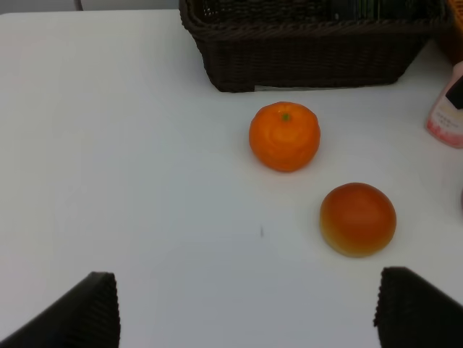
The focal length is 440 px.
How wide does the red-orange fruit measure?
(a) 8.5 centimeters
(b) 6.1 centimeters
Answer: b
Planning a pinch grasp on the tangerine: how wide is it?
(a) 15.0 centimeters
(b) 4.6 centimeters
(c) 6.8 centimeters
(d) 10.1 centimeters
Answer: c
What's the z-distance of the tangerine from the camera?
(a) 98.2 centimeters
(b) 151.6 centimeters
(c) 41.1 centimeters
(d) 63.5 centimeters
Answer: c
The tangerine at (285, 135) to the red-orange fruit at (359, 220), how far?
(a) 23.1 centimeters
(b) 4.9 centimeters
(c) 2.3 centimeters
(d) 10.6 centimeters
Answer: d
